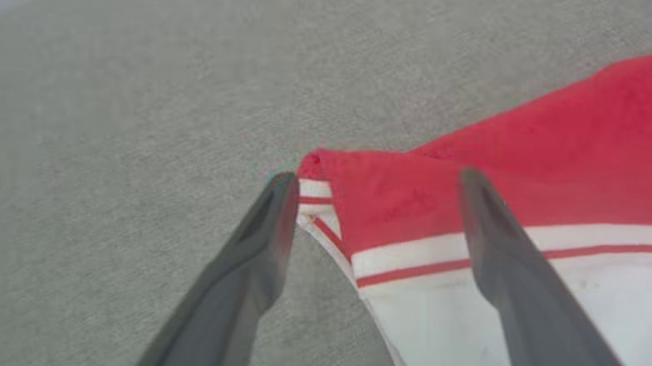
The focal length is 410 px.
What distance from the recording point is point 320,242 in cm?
20.0

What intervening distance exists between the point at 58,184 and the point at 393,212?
19.1cm

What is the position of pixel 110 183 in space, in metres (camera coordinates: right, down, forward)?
(-0.116, -0.001, 0.244)

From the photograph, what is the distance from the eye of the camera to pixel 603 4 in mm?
217

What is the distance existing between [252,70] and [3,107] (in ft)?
0.559

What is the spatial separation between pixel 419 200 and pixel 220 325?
0.126 meters

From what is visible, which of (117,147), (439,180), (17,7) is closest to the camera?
(439,180)

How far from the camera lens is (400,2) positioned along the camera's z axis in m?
0.251

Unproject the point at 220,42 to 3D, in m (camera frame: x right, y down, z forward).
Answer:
(-0.067, -0.091, 0.271)

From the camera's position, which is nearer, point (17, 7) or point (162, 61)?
point (162, 61)

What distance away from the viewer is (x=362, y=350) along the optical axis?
0.184 meters

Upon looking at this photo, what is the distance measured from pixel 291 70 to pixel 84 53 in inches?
6.04

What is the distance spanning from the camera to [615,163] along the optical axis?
0.593 ft

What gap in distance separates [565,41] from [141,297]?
0.264m

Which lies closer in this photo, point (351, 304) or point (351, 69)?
point (351, 304)

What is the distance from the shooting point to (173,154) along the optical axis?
0.242m

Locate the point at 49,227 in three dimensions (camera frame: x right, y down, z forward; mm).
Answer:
(-145, 23, 242)

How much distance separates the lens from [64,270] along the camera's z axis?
0.229 metres

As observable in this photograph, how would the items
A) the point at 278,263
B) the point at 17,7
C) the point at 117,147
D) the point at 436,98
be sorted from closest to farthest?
the point at 278,263
the point at 436,98
the point at 117,147
the point at 17,7

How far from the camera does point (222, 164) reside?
9.11 inches

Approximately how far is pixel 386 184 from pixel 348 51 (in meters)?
0.097

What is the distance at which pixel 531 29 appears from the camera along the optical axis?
221 millimetres

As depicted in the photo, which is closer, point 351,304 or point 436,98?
point 351,304
